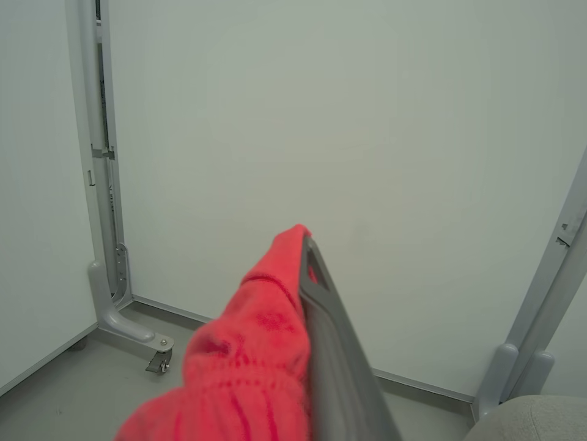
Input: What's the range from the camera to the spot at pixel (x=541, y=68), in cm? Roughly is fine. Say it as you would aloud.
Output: Forty-three centimetres
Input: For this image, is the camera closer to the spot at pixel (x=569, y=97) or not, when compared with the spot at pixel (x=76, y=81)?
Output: Yes
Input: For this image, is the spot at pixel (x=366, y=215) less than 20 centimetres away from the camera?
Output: No
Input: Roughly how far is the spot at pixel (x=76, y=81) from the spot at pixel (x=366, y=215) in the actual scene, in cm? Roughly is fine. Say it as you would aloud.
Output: Sixty centimetres
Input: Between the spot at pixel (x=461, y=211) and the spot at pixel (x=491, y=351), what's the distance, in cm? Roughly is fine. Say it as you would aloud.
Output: Twenty-nine centimetres
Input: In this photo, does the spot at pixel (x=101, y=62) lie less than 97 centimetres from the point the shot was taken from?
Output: Yes
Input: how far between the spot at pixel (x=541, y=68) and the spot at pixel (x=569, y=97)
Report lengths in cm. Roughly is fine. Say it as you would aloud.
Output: Six centimetres
